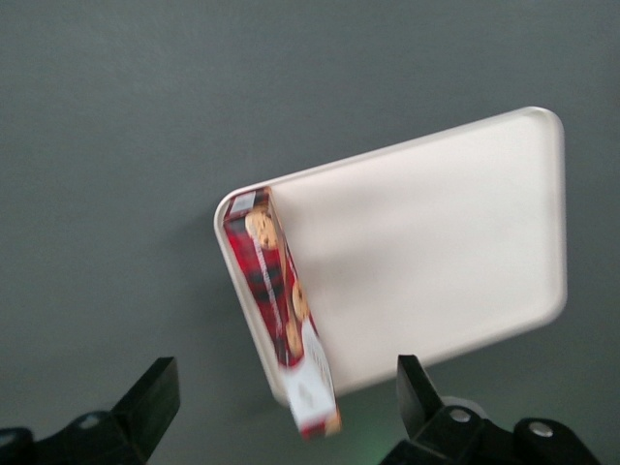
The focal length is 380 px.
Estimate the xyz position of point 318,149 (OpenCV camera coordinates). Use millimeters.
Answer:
(5, -81, 346)

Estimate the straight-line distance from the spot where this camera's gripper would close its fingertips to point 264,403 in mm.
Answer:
286

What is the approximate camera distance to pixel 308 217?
0.357 m

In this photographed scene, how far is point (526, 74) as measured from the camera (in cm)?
35.1

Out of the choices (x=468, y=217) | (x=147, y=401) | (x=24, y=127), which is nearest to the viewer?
(x=147, y=401)

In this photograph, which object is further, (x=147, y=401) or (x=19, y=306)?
(x=19, y=306)

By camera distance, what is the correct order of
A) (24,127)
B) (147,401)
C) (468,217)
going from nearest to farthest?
(147,401) → (24,127) → (468,217)

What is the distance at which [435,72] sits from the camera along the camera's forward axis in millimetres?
346

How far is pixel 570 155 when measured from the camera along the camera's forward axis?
0.385 m

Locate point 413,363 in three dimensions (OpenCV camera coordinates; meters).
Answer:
(0.036, 0.046, 0.136)

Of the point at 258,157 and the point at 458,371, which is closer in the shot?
the point at 258,157

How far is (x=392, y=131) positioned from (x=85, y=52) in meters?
0.264

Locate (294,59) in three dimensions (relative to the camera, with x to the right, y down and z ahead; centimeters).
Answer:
(-1.5, -15.0, 31.6)

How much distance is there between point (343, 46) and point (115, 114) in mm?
199

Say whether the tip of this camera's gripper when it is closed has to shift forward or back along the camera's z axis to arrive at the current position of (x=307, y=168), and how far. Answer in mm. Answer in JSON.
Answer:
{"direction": "forward", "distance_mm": 184}

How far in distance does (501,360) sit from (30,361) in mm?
502

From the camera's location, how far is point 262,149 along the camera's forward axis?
33.9 centimetres

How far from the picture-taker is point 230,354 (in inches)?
15.41

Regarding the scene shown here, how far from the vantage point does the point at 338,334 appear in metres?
0.404

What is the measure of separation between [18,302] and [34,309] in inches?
0.54

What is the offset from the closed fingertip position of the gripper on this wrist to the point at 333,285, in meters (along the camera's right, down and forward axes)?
(0.034, -0.003, 0.223)

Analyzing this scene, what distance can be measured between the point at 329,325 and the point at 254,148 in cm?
19.7

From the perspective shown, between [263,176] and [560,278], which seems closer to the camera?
[263,176]

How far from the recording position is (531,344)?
0.445m

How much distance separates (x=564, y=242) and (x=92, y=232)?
485 millimetres

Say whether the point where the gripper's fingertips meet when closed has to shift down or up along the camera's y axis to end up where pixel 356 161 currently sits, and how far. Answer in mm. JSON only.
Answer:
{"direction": "up", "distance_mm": 123}

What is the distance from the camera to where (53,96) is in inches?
11.70
